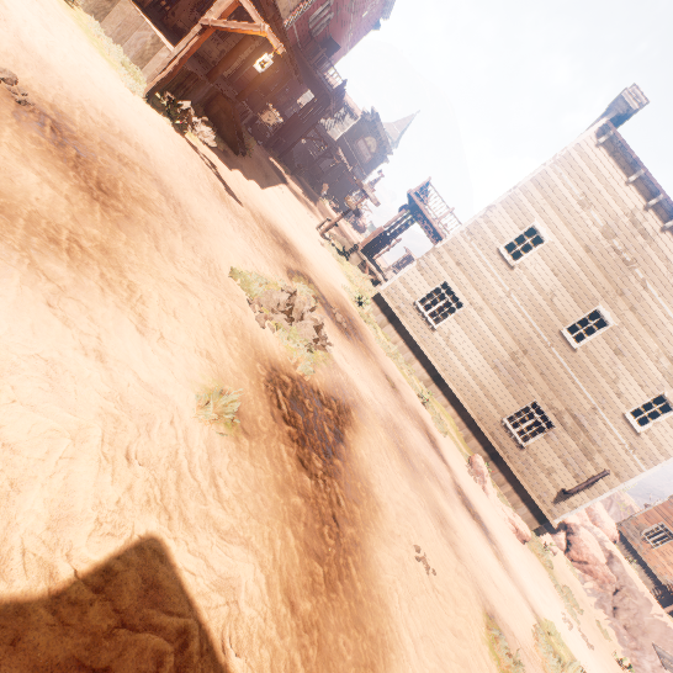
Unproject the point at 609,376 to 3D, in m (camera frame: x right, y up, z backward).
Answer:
(10.55, -1.54, -15.14)

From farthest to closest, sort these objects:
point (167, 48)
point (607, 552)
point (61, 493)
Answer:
point (607, 552)
point (167, 48)
point (61, 493)

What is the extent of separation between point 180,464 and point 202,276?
3.25 meters

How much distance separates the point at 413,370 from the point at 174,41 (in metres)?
13.8

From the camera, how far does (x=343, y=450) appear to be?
19.4 ft

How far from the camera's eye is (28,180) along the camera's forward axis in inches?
152

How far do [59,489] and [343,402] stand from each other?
16.8 feet

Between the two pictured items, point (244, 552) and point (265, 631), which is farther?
point (244, 552)

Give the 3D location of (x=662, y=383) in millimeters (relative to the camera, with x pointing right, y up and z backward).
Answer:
(12313, -1785, -14777)

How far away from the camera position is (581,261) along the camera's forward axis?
14837mm

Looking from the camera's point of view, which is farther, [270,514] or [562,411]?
[562,411]

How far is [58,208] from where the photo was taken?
395cm

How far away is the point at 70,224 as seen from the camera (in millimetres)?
3954

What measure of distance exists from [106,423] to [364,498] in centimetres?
371

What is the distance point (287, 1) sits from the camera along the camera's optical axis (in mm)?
16018

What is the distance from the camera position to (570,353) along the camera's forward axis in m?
15.3

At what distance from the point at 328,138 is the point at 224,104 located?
81.1 ft

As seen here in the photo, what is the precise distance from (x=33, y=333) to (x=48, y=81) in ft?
15.9

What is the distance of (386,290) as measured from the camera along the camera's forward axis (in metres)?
16.5

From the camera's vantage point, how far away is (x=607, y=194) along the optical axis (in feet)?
47.2

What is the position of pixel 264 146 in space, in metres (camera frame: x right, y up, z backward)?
(-4.29, 11.35, -23.29)

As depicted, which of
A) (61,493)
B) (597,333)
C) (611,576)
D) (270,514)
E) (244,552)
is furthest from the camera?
(611,576)

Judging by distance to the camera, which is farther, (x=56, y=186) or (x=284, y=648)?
(x=56, y=186)
